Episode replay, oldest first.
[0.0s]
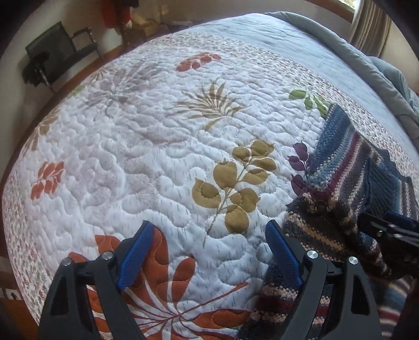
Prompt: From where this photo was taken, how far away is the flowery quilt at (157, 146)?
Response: 15.5 centimetres.

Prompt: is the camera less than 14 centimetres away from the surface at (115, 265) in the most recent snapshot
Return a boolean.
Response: True

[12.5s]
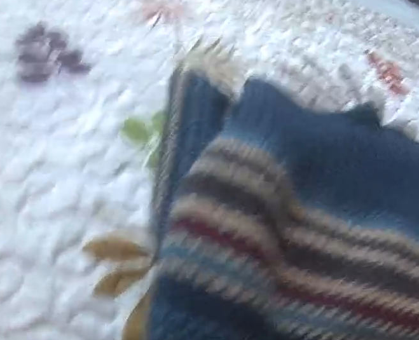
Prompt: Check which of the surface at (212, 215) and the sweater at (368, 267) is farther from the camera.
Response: The sweater at (368, 267).

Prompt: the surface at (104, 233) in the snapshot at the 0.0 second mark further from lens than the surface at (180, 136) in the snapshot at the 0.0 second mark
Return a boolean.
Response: False

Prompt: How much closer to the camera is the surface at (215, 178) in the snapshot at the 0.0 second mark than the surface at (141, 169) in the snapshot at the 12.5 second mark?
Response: 10.8 centimetres.

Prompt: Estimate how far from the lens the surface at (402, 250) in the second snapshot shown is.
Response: 22.5 centimetres.

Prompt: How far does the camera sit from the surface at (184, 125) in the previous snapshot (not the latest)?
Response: 16.7 centimetres.

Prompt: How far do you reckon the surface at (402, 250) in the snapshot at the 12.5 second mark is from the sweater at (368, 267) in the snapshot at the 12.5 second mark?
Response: 3.3 centimetres.

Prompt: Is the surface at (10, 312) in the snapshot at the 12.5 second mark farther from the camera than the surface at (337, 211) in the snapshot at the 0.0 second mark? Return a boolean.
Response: True

